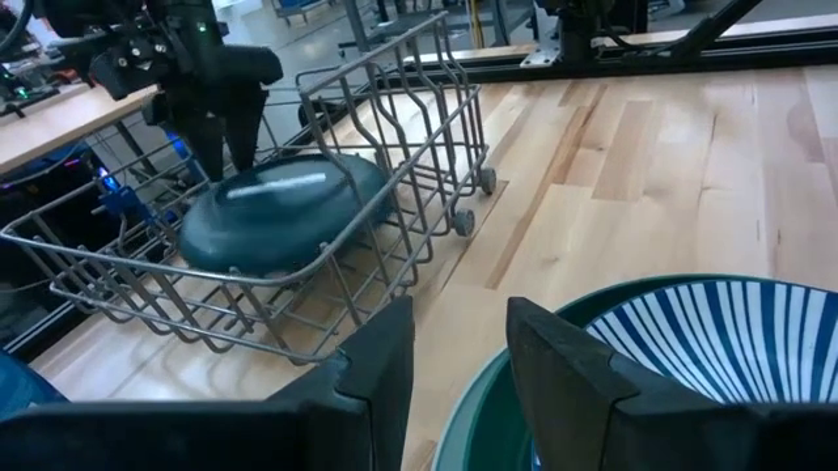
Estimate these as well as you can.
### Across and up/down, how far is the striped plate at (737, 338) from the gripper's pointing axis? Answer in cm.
15.7 cm to the right and 7.0 cm down.

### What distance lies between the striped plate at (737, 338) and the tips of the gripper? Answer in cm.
19.7 cm.

